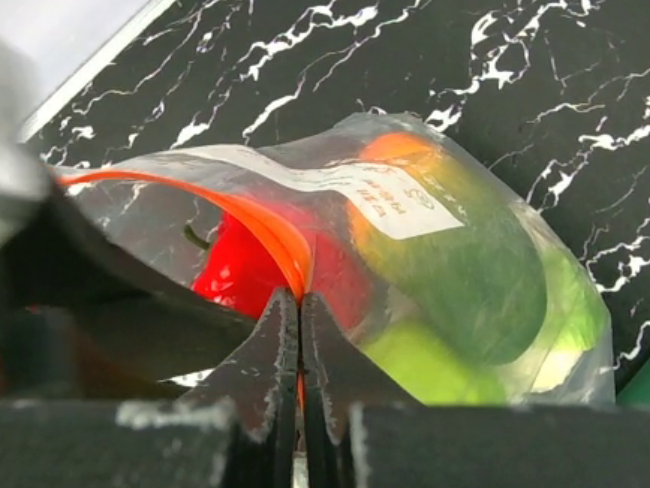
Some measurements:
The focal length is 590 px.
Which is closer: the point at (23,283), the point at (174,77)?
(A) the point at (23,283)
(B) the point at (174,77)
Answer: A
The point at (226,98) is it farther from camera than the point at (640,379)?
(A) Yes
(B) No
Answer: A
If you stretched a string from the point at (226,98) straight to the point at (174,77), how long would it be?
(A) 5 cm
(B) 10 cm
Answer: A
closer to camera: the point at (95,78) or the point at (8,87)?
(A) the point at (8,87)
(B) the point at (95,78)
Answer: A
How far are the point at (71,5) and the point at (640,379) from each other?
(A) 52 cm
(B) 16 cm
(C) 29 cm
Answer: A
